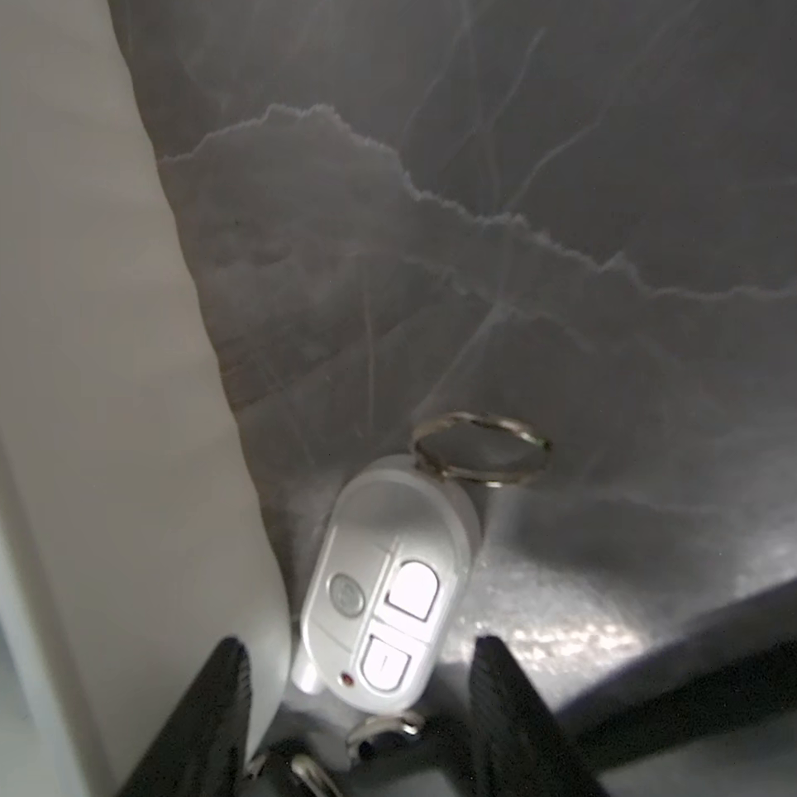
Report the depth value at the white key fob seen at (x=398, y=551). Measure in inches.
It's 4.3 inches away.

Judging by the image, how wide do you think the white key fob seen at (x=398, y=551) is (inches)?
roughly 1.1 inches

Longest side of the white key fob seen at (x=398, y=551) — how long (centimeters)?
Approximately 5.0 centimeters.

